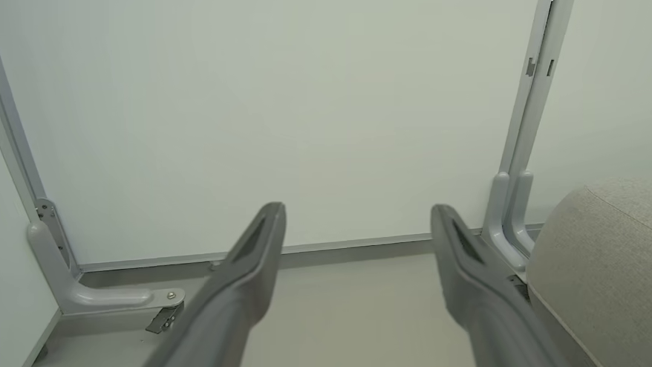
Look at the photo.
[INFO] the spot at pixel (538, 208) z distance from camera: 0.905 meters
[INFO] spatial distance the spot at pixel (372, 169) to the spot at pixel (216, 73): 0.357 meters
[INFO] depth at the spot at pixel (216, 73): 0.652 meters
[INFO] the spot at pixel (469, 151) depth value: 0.803 meters
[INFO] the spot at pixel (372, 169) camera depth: 0.782 meters
